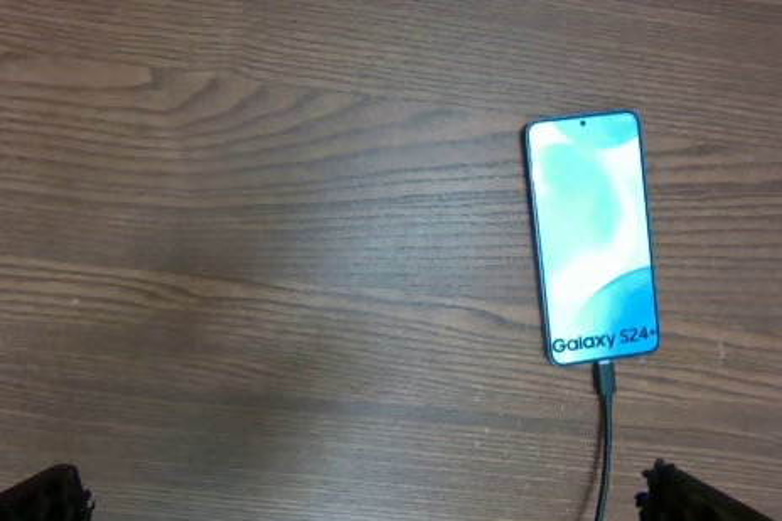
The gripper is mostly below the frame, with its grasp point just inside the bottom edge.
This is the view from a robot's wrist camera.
<question>my fingertips and the slim light-blue-screened smartphone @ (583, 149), less than 0.7 m apart?</question>
<answer>Yep</answer>
